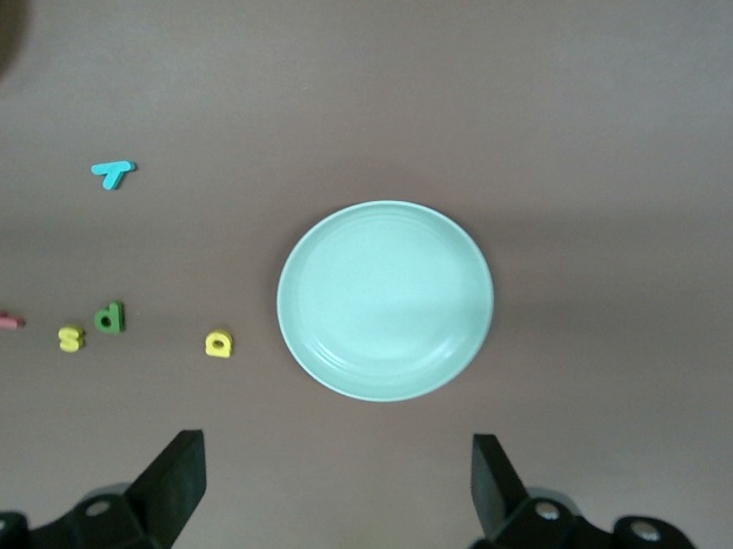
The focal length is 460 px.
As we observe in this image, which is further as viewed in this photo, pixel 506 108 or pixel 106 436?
pixel 106 436

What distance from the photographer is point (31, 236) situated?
42.6cm

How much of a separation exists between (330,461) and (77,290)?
314 millimetres

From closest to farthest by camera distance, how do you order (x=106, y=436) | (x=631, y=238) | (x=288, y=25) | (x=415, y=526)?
(x=288, y=25), (x=631, y=238), (x=106, y=436), (x=415, y=526)

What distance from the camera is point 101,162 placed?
40.5 cm

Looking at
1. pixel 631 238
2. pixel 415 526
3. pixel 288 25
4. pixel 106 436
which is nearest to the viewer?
pixel 288 25

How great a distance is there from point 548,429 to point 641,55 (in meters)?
0.37

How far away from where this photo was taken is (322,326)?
1.466ft

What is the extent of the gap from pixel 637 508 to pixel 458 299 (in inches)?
13.76

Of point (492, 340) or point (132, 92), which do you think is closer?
point (132, 92)

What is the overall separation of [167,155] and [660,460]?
0.60m

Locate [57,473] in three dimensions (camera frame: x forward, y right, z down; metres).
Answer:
(0.508, -0.347, 0.223)

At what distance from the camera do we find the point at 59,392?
47.6 centimetres

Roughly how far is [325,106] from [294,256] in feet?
0.43

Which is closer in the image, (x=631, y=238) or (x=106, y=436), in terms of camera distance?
(x=631, y=238)

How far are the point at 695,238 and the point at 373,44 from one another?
349 millimetres

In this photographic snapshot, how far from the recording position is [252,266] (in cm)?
43.4

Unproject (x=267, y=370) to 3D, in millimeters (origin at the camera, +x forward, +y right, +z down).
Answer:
(469, -102, 99)

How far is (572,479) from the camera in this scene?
1.670ft

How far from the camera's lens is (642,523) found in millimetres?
96

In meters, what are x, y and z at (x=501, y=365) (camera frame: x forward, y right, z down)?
(0.465, 0.139, 0.093)

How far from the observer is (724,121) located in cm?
39.5

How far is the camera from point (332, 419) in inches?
19.14
